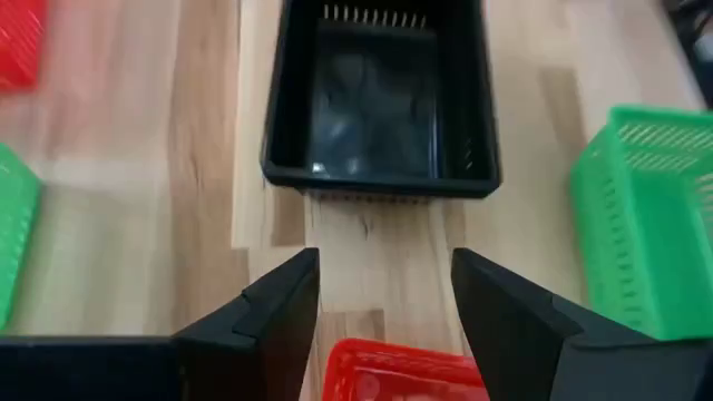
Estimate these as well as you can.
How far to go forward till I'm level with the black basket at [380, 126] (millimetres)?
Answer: 167 mm
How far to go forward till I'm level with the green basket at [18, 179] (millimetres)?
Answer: 104 mm
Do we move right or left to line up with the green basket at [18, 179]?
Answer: Left
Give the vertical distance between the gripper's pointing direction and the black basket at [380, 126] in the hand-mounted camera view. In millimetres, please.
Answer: Up: 19 mm
